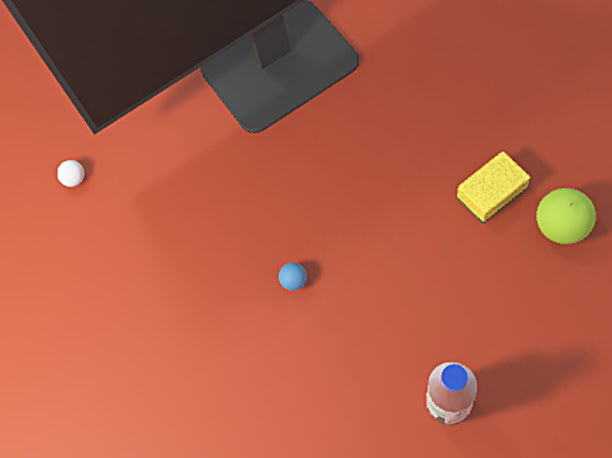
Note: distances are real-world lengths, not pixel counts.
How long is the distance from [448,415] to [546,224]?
11.74 inches

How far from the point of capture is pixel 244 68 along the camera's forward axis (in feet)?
4.541

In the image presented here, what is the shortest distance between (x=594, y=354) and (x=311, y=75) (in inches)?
23.15

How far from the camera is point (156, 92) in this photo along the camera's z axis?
124.5cm

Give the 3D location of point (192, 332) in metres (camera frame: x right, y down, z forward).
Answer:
(-0.164, 0.148, 1.234)

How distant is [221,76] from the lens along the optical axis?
1383mm

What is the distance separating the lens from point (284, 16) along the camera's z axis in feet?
4.640

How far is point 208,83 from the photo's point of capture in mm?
1383

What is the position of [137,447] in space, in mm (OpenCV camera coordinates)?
(-231, 299, 1180)

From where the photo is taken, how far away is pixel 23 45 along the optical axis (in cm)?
146.3

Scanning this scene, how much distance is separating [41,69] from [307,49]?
45.4 centimetres

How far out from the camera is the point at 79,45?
1074 millimetres

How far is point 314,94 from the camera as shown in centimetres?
135.3

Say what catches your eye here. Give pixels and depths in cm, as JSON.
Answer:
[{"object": "bottle", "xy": [450, 394], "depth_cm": 103.1}, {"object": "ball", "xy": [293, 276], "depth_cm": 120.9}, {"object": "sponge", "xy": [493, 187], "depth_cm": 122.7}]

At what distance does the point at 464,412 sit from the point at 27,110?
0.848 meters
